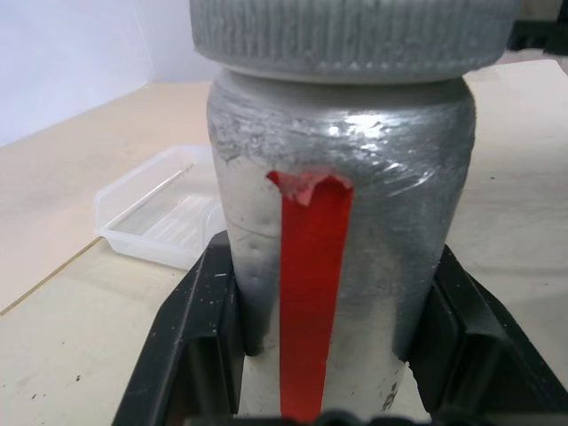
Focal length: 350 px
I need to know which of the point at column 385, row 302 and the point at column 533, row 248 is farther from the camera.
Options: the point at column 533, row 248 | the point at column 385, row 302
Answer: the point at column 533, row 248
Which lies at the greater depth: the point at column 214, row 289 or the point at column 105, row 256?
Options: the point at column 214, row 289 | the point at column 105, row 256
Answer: the point at column 105, row 256
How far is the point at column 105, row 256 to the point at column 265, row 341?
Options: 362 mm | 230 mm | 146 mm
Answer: 230 mm
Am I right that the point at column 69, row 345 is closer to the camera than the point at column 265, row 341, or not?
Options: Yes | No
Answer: No
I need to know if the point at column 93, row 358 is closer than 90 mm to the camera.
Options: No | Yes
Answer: No
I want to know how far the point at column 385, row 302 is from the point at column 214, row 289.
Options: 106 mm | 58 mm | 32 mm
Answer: 32 mm
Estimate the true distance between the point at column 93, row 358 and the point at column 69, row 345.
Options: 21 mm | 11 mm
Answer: 21 mm
